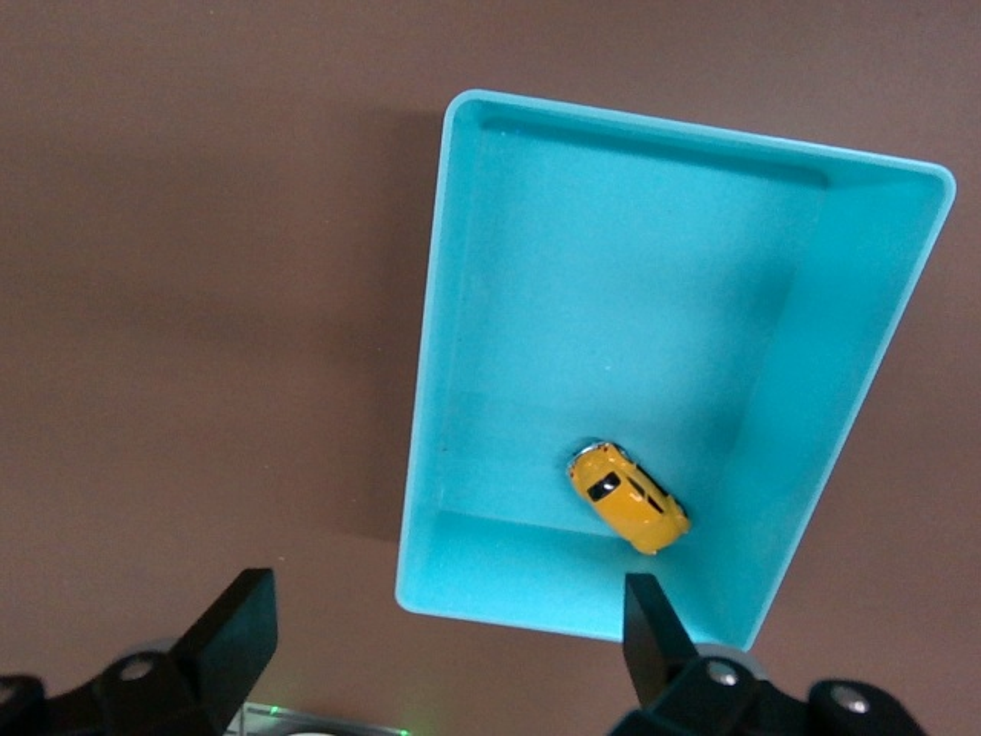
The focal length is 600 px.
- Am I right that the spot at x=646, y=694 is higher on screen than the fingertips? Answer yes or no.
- no
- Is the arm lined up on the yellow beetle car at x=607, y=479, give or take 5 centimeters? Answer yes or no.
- no
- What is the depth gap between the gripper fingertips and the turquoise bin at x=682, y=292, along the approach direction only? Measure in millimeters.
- approx. 247 millimeters
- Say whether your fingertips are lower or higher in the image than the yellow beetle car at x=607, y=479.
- lower
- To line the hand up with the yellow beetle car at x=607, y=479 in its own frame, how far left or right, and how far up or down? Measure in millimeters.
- right by 94 millimeters; down by 48 millimeters
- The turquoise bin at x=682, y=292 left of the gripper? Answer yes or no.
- no
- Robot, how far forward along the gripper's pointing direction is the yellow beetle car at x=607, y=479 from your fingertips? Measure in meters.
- approx. 0.254 meters
